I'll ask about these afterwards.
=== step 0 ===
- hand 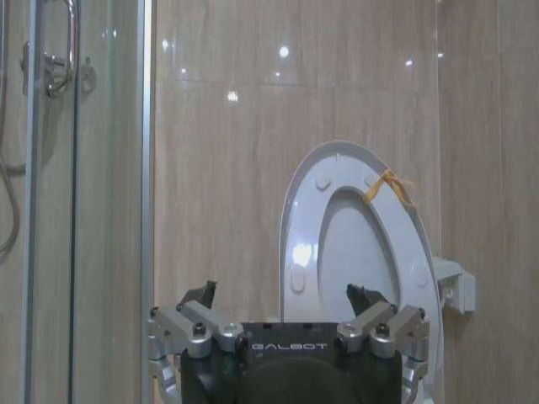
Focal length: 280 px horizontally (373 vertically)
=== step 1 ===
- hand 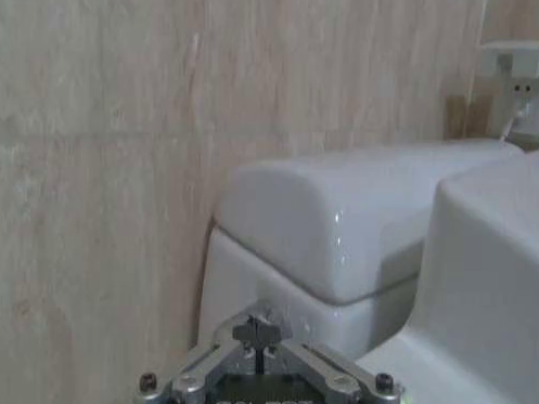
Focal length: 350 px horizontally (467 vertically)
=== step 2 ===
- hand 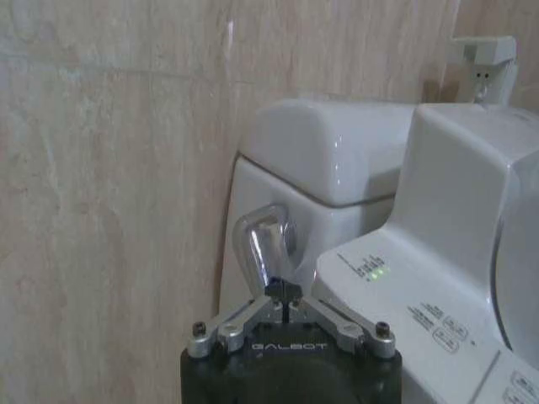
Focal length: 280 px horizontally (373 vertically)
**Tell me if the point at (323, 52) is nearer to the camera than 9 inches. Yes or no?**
No.

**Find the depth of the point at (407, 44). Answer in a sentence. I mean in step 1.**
The z-distance from the camera to the point at (407, 44) is 23.2 inches.

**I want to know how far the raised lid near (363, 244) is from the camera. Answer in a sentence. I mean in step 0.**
From the lens, the raised lid near (363, 244) is about 28.1 inches away.

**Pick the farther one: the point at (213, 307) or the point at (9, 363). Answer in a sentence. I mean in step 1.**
Between the point at (213, 307) and the point at (9, 363), the more distant from the lens is the point at (213, 307).

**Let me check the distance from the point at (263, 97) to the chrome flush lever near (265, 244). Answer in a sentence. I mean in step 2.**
A straight line from the point at (263, 97) to the chrome flush lever near (265, 244) would be 8.1 inches long.

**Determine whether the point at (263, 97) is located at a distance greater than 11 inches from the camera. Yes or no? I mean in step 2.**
Yes.

